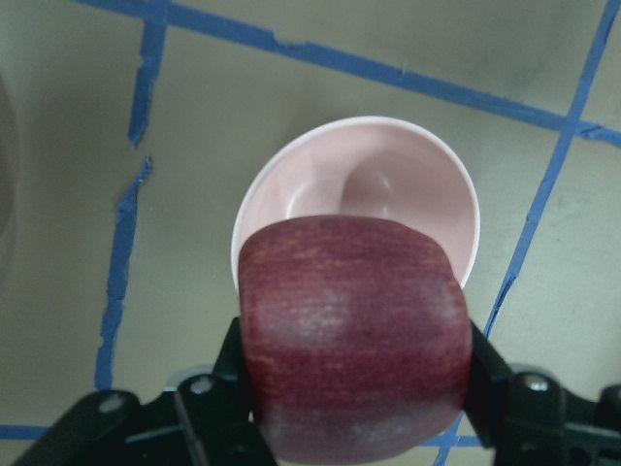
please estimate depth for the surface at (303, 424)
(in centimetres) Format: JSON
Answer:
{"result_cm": 11.5}
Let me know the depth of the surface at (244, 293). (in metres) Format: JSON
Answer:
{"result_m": 0.129}
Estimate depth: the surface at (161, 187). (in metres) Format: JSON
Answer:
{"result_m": 0.232}
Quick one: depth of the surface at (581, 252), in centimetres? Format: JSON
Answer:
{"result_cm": 31.2}
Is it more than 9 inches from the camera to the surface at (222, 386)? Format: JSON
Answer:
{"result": false}
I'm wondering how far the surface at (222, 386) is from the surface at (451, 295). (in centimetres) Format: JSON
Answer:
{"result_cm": 6.7}
